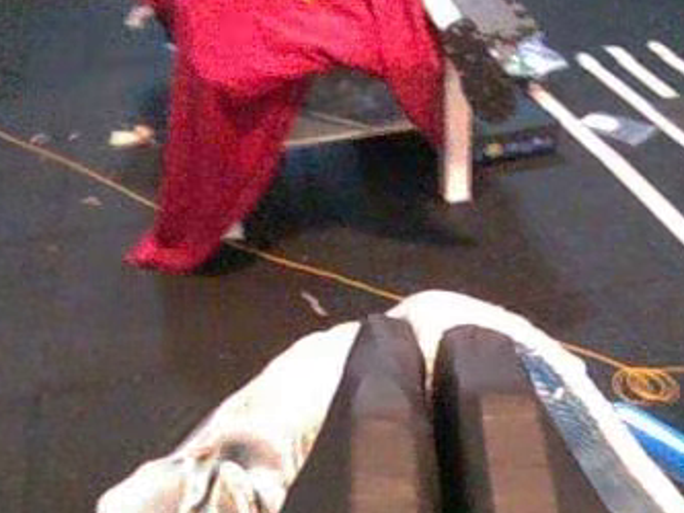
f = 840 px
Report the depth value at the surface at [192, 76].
125.6 cm.
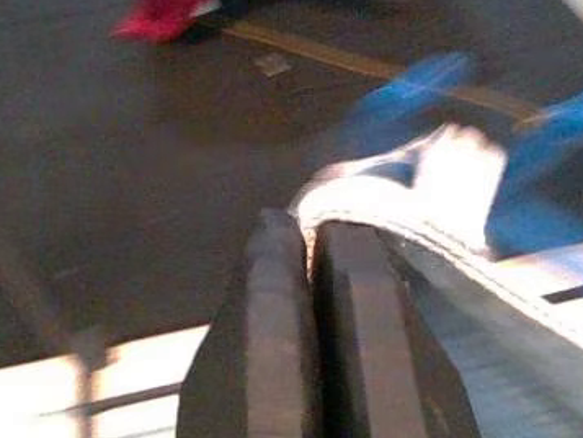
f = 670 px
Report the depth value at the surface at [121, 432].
88.9 cm.
